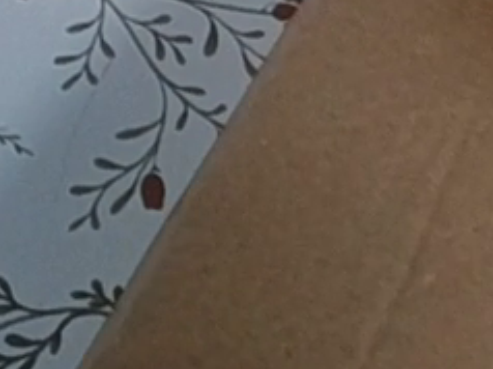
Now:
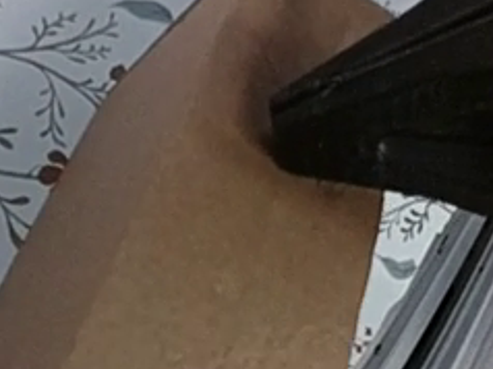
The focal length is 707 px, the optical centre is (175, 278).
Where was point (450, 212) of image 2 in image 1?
out of view
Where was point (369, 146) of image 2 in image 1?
out of view
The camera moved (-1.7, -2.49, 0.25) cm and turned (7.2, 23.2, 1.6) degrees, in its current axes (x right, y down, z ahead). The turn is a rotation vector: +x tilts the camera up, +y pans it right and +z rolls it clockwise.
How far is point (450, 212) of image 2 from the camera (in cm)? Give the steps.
In image 1: out of view, so can't triangulate
Depth ~ 33.2 cm
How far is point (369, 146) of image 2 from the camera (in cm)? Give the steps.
In image 1: out of view, so can't triangulate
Depth ~ 12.9 cm
